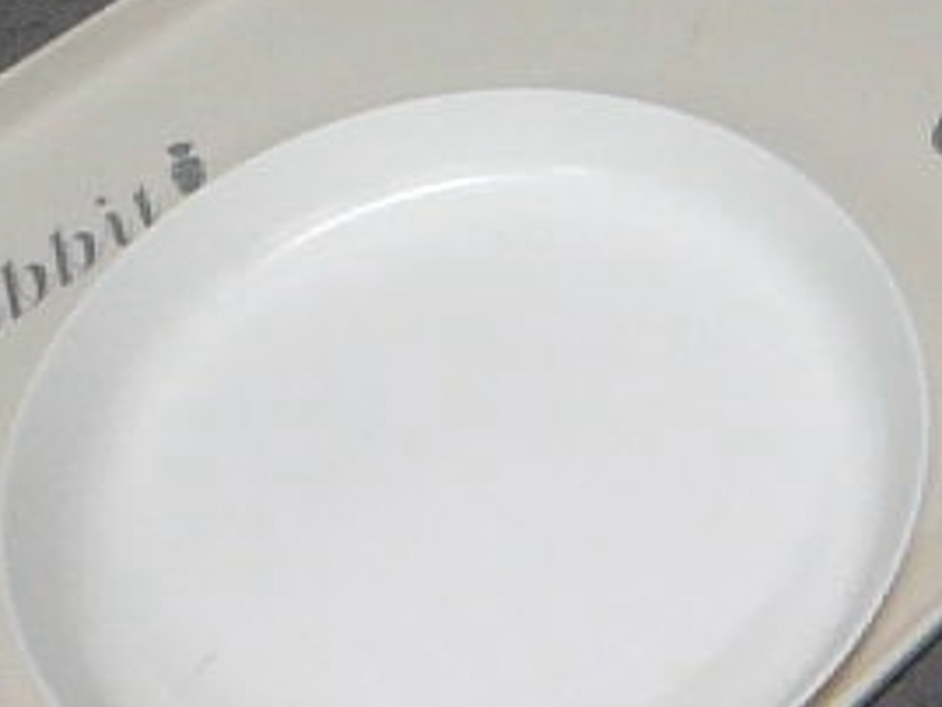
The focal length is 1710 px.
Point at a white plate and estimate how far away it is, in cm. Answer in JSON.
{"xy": [492, 442], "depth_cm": 35.9}
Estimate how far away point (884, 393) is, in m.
0.347
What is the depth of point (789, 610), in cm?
32.8
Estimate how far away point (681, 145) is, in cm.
38.5
